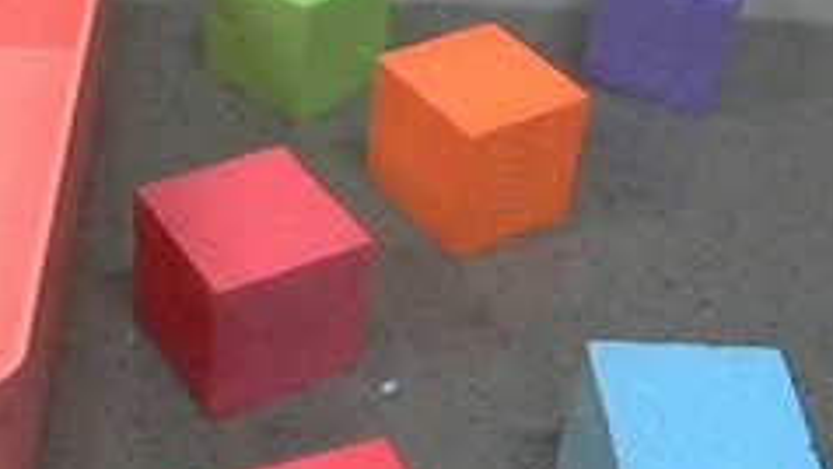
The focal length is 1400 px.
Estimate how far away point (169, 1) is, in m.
0.734
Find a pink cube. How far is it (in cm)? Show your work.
Location: (253, 264)
Opposite edges: (211, 164), (296, 387)
Size in pixels = sqrt((296 - 211)**2 + (387 - 164)**2) = 239 px
Real size ~ 8.3 cm
Distance from the camera = focal length * real size / size in pixels = 1400 * 8.3 / 239 = 48.6 cm
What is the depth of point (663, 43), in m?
0.652
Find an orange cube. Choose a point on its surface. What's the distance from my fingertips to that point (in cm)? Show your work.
Where the fingertips would meet: pixel (412, 372), depth ~ 10.2 cm
Orange cube: pixel (477, 124), depth ~ 53.7 cm
Forward = object depth - fingertip depth = 53.7 - 10.2 = 43.5 cm
Right of the fingertips ~ 6.9 cm
Down from the fingertips ~ -1.6 cm
Straight-line distance = sqrt(forward**2 + right**2 + down**2) = sqrt(43.5**2 + 6.9**2 + (-1.6)**2) = 44.1 cm
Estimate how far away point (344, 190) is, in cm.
60.1
